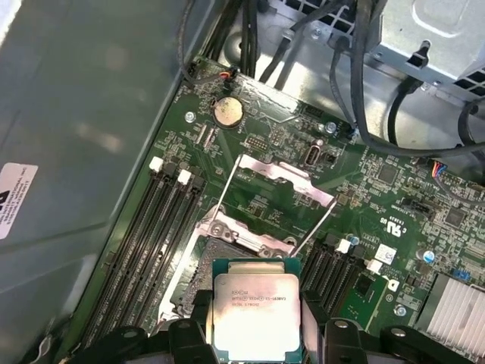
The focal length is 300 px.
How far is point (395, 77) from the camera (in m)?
0.230
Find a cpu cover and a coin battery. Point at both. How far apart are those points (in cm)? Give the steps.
Cpu cover: pixel (284, 173), depth ≈ 21.3 cm
Coin battery: pixel (228, 111), depth ≈ 20.9 cm
Difference in the image plane ≈ 5.8 cm
Depth difference = 21.3 - 20.9 = 0.4 cm
Distance = sqrt(difference in the image plane^2 + depth difference^2) = sqrt(5.8^2 + 0.4^2) = 5.8 cm
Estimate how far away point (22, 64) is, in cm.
8.2
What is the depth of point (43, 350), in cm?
19.0
